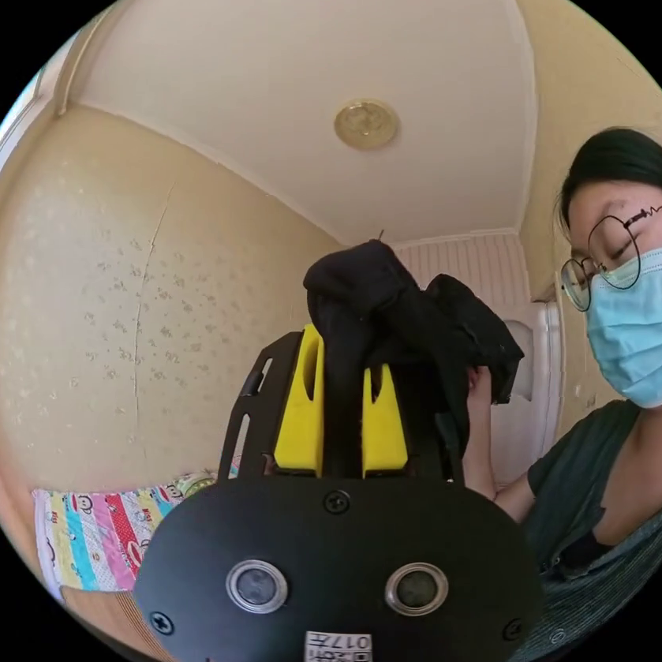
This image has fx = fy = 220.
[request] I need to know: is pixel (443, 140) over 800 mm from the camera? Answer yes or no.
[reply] yes
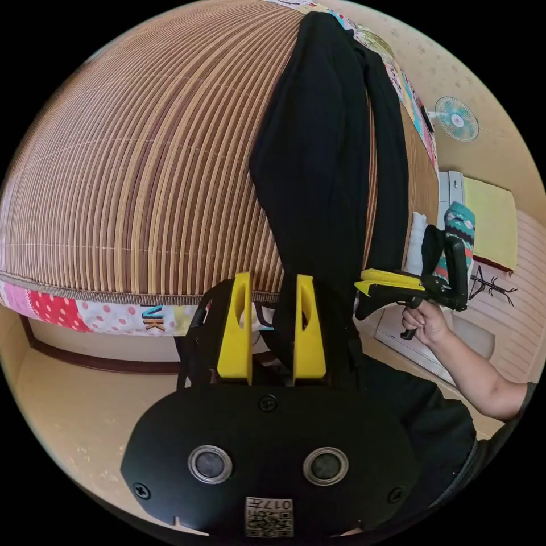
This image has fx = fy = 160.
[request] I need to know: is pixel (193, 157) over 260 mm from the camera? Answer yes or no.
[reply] no
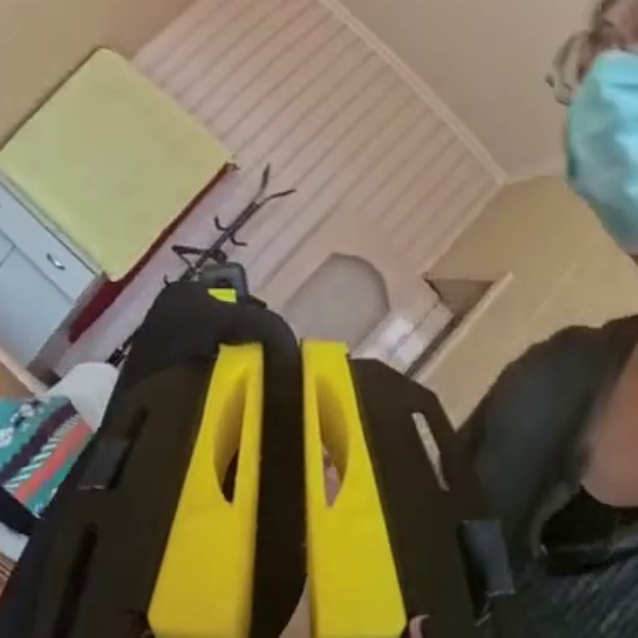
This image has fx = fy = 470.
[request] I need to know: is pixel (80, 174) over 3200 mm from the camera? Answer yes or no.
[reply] no
